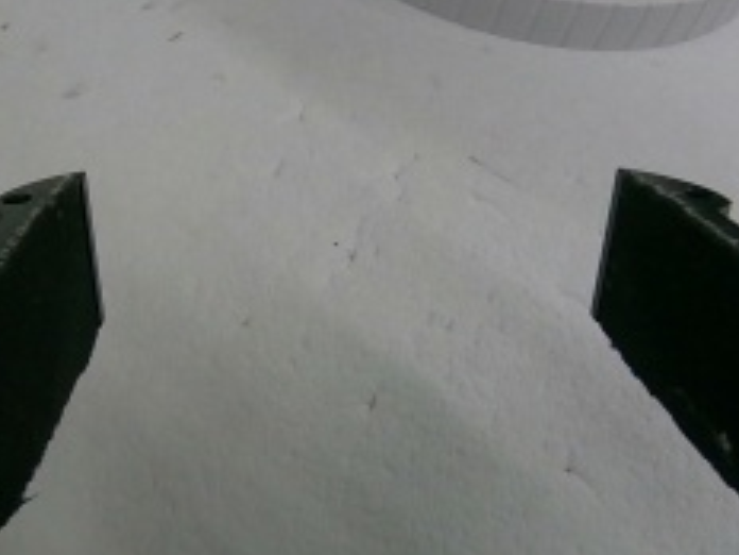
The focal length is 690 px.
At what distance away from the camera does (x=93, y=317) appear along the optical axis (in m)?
0.101

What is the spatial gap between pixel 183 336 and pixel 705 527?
0.099m

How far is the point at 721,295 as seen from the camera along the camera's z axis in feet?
0.291

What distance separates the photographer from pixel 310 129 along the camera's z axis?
0.544 feet

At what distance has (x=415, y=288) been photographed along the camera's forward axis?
14.6cm

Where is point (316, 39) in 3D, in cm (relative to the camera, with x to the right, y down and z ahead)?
(-1.4, -6.4, 18.5)

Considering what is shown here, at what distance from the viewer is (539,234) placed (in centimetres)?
16.0

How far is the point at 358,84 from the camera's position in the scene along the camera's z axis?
0.177m

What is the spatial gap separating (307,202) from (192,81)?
0.047 m

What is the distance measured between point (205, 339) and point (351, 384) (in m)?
0.029

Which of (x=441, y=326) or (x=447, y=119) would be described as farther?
(x=447, y=119)

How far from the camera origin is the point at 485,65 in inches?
7.48

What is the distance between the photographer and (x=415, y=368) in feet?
0.445

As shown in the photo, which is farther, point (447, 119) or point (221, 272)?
point (447, 119)

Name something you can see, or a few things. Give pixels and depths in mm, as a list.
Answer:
- white mat (288, 505): 117 mm
- round white stand (574, 4): 192 mm

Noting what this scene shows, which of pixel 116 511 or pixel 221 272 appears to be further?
pixel 221 272

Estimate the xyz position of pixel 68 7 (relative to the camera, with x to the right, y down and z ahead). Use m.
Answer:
(-0.081, -0.072, 0.175)

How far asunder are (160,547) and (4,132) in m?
0.099
